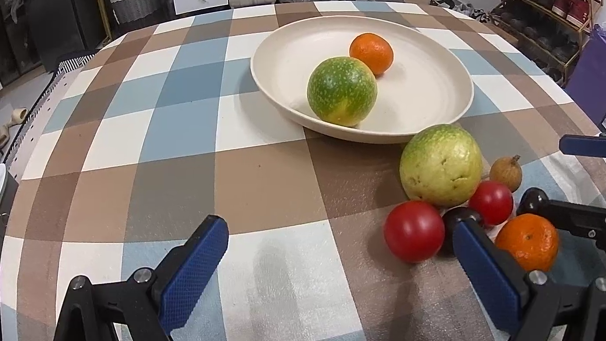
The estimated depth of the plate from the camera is 9.6 inches.
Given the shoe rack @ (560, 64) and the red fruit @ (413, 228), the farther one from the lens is the shoe rack.
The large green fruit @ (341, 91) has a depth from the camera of 6.4 inches.
